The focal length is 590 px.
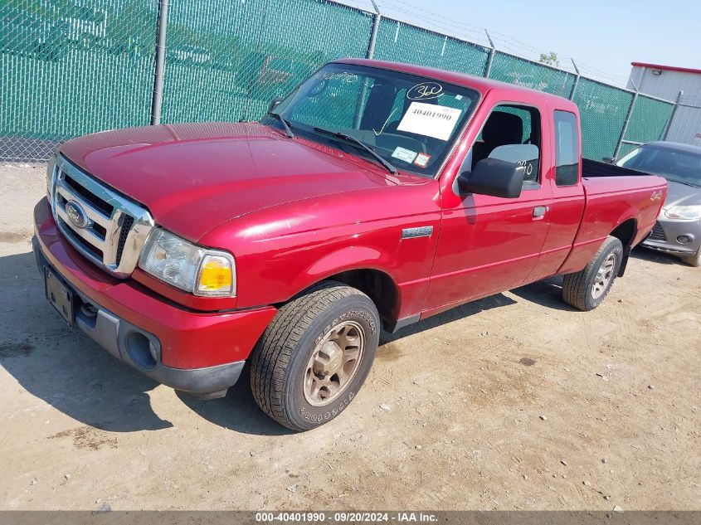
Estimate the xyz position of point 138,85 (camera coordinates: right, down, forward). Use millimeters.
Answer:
(-2699, -2265, 7578)

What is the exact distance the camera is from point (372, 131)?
385cm

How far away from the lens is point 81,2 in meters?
6.93

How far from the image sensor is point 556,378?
174 inches

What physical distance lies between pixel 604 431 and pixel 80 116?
675cm

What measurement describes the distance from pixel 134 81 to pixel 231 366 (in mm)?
5953

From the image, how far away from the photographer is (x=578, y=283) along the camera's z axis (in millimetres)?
5633

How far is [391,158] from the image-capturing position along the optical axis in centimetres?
362

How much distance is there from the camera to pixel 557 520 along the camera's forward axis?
2947 mm

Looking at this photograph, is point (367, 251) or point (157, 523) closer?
point (157, 523)

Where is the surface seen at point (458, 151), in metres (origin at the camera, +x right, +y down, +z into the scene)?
(0.65, -0.67, 3.56)

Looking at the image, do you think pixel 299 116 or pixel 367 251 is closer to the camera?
pixel 367 251

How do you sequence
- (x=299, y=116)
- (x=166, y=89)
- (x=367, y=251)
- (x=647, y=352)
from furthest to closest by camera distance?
(x=166, y=89)
(x=647, y=352)
(x=299, y=116)
(x=367, y=251)

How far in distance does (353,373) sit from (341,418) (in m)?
0.29

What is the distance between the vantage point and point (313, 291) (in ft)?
9.95

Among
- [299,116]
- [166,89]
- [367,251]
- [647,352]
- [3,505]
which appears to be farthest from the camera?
[166,89]

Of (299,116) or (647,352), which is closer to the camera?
(299,116)

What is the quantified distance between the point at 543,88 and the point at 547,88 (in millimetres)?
127

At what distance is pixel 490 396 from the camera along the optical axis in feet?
13.0

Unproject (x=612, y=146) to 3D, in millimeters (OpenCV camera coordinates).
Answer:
(6913, -3063, 15664)

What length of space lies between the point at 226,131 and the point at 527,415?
2665 mm

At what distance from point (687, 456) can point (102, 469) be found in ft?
11.1

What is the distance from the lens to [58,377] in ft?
11.0
